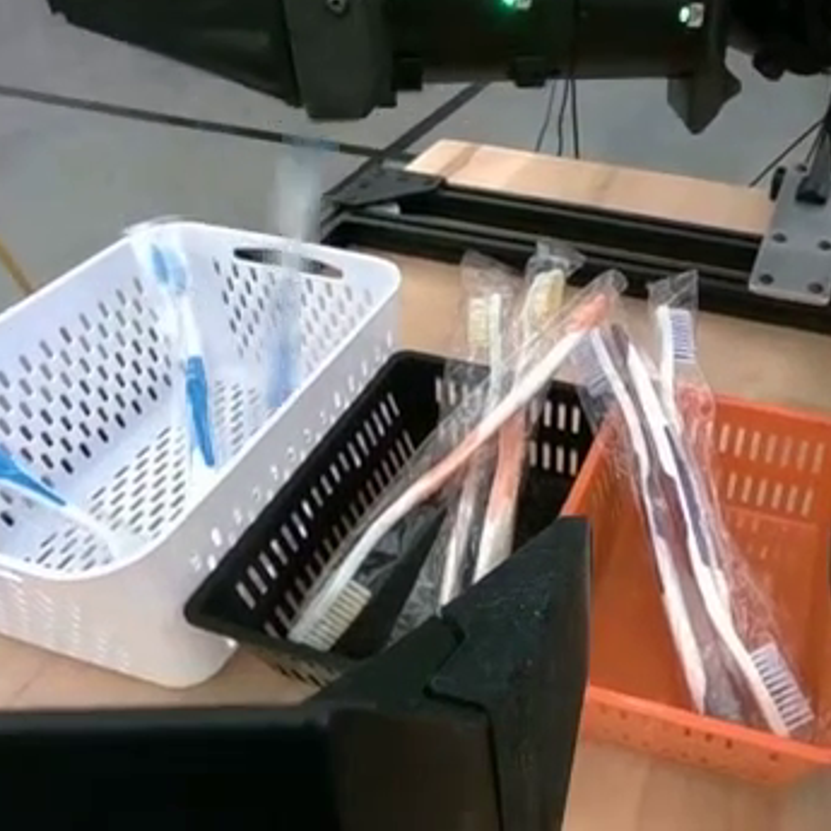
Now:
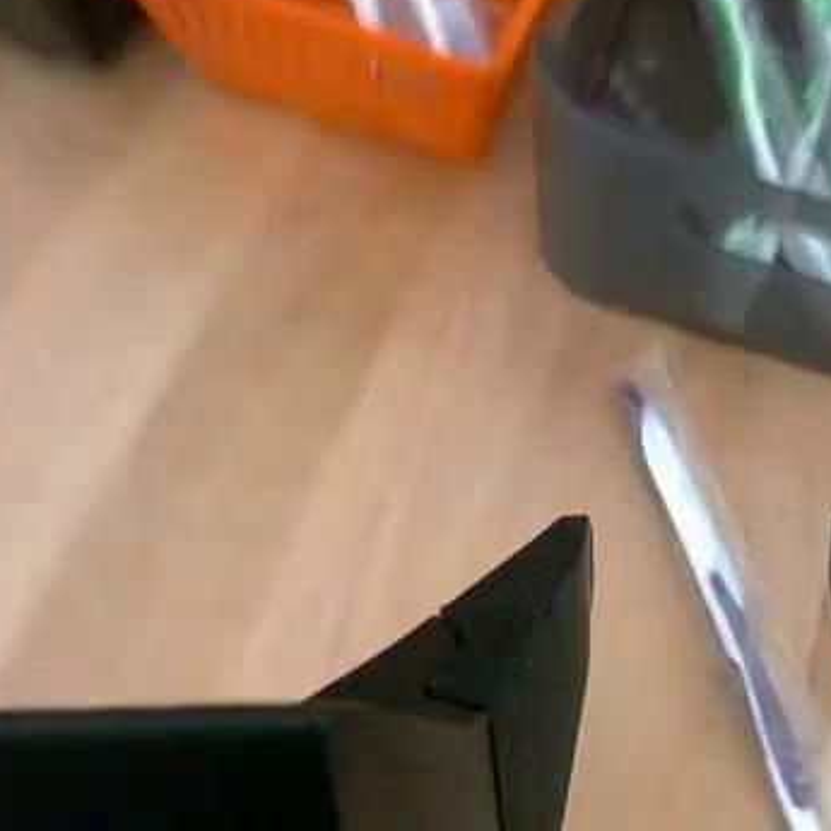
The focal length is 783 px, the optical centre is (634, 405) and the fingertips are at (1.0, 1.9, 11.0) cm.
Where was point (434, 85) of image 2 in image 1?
[777, 757]
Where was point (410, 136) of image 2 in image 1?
[735, 773]
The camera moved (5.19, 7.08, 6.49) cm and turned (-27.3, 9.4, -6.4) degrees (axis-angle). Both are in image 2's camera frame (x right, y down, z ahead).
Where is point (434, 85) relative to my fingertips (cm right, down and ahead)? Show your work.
Match in image 1: (777, 757)
Lens distortion: small
Without the rotation = (777, 757) rotated by (27.3, -9.4, 6.4) degrees = (622, 366)
Parallax in y = 366 - 85 = 281 px
Pixels from centre = 366 - 405 = -39 px
Depth = (focal length * move down - pixels from centre * move ahead) / parallax = (783 * 7.08 - (-39) * 6.49) / 281 = (5543.64 - (-253.11)) / 281 = 5796.75 / 281 = 20.6 cm
Right of the camera = (x - centre x) * depth / focal length = (434 - 634) * 20.6 / 783 = -5.3 cm
Down from the camera = (y - centre y) * depth / focal length = (85 - 405) * 20.6 / 783 = -8.4 cm
From the fingertips = (right, down, depth) - fingertips = (-5.3, -8.4, 20.6) - (1.0, 1.9, 11.0) = (-6.3, -10.3, 9.6) cm
Between the fingers? no
